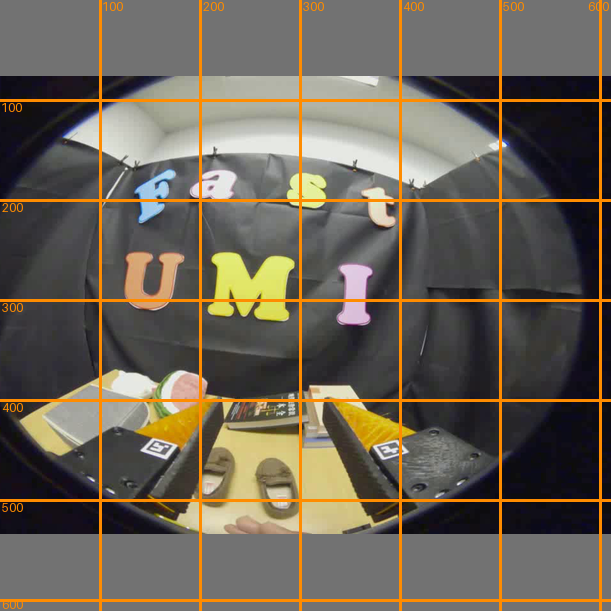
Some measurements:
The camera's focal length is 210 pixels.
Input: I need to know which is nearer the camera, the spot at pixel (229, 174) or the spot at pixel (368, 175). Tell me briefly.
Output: That's the spot at pixel (229, 174).
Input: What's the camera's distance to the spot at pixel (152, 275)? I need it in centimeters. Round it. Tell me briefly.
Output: Roughly 73cm from the viewpoint.
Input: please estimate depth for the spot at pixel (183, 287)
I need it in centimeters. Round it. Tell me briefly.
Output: The depth is 76cm.
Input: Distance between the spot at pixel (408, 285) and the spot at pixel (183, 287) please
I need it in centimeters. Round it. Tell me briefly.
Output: Estimated: 101cm.
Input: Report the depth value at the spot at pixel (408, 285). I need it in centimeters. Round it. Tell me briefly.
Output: Looks like 88cm.
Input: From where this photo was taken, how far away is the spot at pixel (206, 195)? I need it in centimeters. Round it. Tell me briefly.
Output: The depth is 75cm.
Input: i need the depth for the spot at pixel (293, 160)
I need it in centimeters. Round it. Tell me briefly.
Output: Estimated at 81cm.
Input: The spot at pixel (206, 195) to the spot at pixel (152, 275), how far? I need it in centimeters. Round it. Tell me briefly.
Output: It comes to 50cm.
